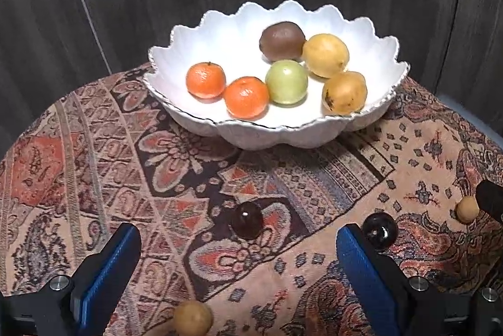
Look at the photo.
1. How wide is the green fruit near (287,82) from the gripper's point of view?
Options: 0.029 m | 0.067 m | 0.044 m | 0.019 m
0.044 m
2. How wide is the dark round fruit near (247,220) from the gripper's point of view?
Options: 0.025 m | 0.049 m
0.025 m
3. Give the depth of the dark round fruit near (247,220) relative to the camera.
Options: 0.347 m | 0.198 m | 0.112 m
0.198 m
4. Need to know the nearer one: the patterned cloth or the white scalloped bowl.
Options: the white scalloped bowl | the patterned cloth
the patterned cloth
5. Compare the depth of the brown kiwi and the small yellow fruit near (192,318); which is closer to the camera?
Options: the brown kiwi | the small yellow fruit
the small yellow fruit
